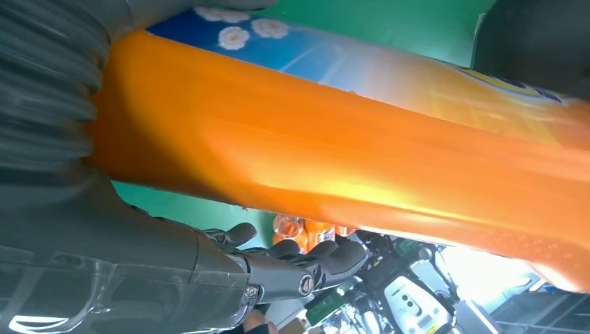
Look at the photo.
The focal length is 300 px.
The depth of the spot at (375, 268) is 1.35 metres.
